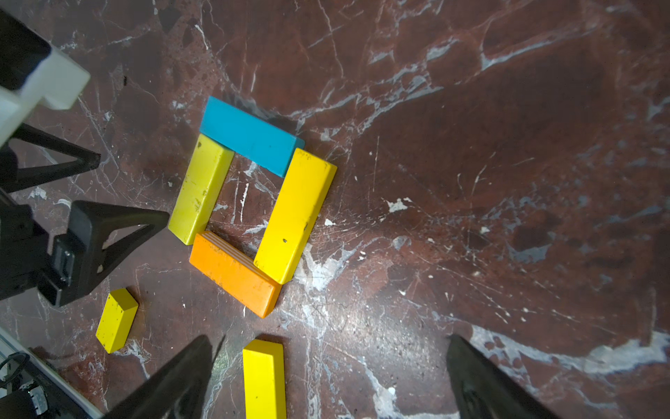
1. please estimate depth for pixel column 407, row 304
A) 26 cm
B) 16 cm
C) 6 cm
D) 9 cm
B
2. For the log: distance between pixel column 348, row 372 and pixel column 407, row 304?
A) 7 cm
B) 10 cm
A
3. Pick the farther one: pixel column 348, row 372 or pixel column 231, row 83.
A) pixel column 348, row 372
B) pixel column 231, row 83
B
4. Find the distance between pixel column 326, row 323 and the camera.
A) 119 cm
B) 64 cm
C) 34 cm
D) 18 cm
D
5. In this image, is pixel column 509, row 194 over 6 cm away from the camera?
A) No
B) Yes
B
6. From this vantage point, how far off is pixel column 119, row 281?
A) 18 cm
B) 41 cm
C) 62 cm
D) 27 cm
D
